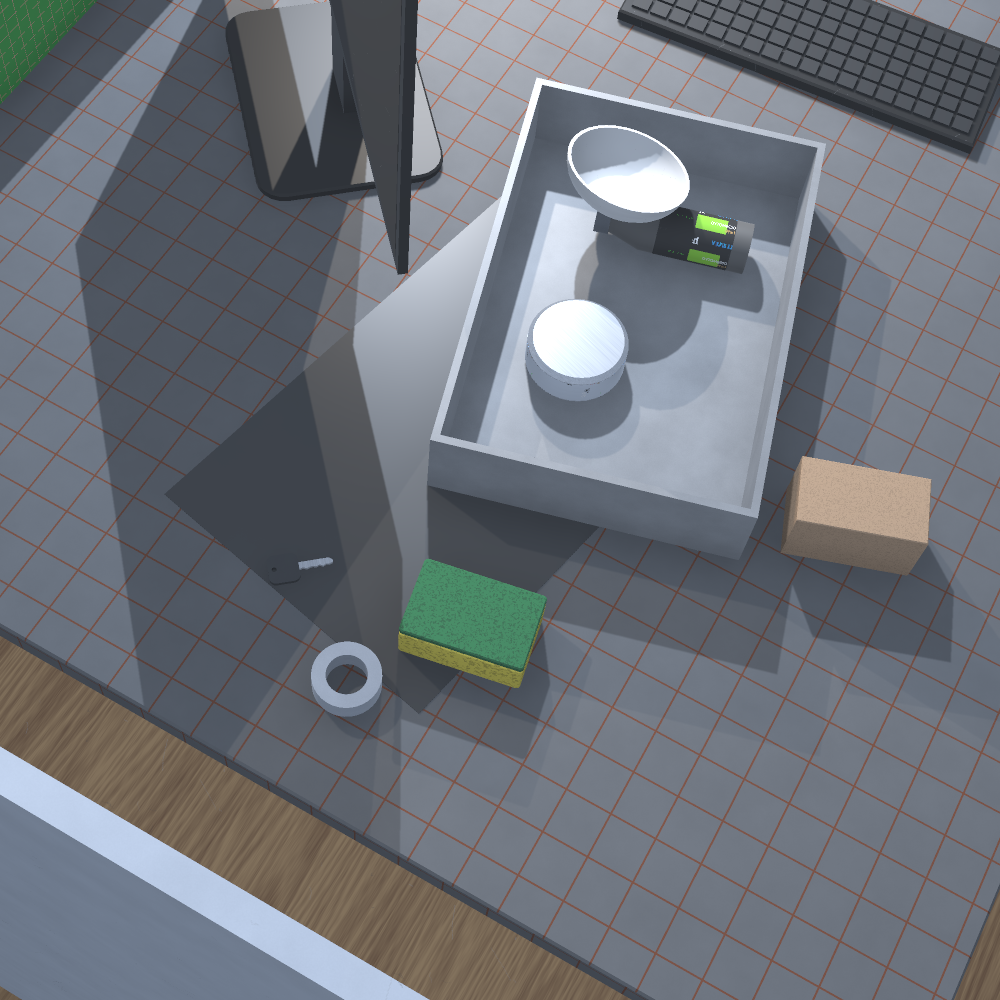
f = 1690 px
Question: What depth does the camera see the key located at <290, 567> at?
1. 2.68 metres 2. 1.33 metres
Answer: 2. 1.33 metres

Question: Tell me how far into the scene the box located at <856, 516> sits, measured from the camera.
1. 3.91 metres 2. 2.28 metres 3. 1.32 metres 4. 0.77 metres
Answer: 3. 1.32 metres

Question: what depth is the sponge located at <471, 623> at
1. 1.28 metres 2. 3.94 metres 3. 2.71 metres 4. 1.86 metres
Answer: 1. 1.28 metres

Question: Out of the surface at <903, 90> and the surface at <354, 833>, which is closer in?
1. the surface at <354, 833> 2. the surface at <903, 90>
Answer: 1. the surface at <354, 833>

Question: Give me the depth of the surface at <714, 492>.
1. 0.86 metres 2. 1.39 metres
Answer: 2. 1.39 metres

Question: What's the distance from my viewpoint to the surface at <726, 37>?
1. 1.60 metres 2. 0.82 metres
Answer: 1. 1.60 metres

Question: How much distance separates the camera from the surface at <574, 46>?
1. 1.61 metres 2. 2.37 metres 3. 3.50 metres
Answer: 1. 1.61 metres

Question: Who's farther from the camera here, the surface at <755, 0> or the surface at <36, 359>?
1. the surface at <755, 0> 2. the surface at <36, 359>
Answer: 1. the surface at <755, 0>

